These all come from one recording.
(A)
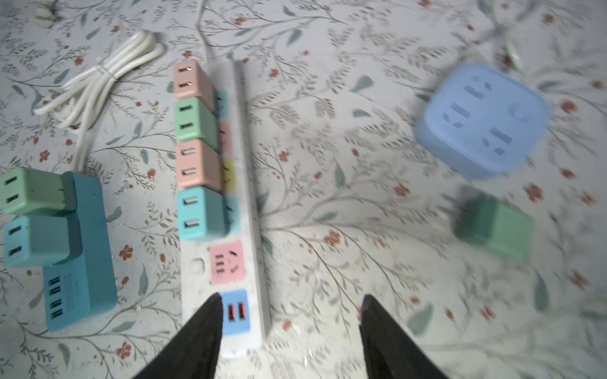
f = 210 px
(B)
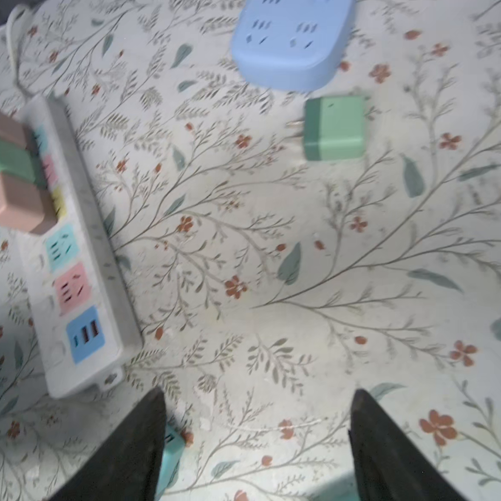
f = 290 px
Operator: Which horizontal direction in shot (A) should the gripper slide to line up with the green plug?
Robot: right
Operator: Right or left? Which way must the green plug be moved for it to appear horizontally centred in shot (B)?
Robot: left
